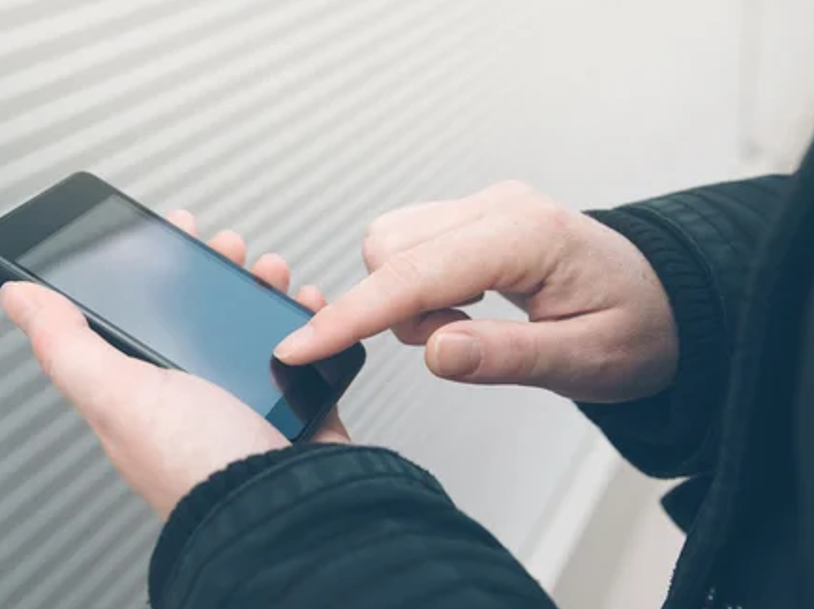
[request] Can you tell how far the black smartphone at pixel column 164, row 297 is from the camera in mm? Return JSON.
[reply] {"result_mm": 378}
